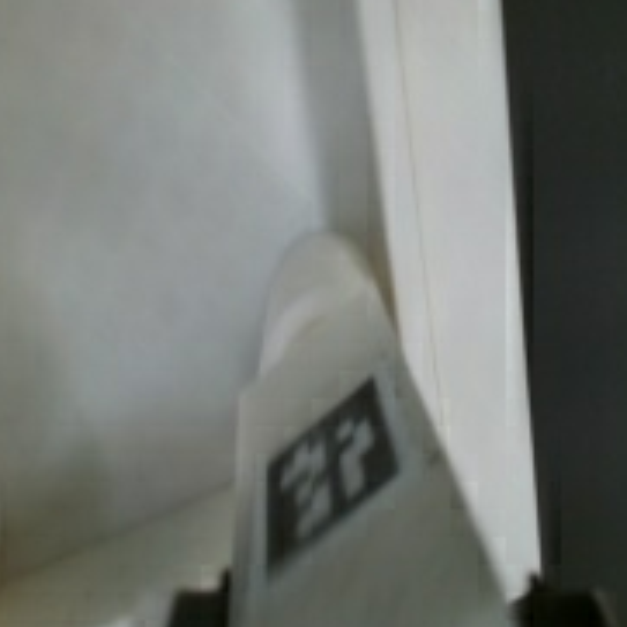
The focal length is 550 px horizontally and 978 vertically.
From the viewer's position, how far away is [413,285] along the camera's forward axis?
0.123 meters

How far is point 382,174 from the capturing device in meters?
0.119

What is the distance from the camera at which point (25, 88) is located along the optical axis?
5.62 inches

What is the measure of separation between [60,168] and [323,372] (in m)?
0.084

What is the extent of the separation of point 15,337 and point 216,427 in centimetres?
5.6

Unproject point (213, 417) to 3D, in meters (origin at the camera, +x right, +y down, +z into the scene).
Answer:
(-0.029, 0.017, 0.162)

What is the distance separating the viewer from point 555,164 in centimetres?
14.6

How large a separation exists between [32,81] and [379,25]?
8.9cm

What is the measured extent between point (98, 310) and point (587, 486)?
0.487ft

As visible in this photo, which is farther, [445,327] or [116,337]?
[116,337]

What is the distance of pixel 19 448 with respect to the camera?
16.5cm

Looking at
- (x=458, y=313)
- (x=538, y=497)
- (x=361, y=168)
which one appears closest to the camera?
(x=458, y=313)

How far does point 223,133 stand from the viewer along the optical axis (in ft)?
0.473

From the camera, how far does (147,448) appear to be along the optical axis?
0.164 m

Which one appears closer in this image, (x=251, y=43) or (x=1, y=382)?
(x=251, y=43)

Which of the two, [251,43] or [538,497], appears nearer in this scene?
[251,43]

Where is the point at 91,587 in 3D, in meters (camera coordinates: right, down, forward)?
(-0.063, 0.044, 0.160)

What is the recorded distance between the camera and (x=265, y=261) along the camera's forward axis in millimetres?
151

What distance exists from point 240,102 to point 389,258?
4.7cm

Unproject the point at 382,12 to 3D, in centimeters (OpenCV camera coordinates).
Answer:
(1.4, -3.4, 11.1)

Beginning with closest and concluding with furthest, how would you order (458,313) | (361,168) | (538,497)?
1. (458,313)
2. (361,168)
3. (538,497)

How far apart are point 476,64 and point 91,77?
0.094 meters

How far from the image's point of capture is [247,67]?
14.1 centimetres
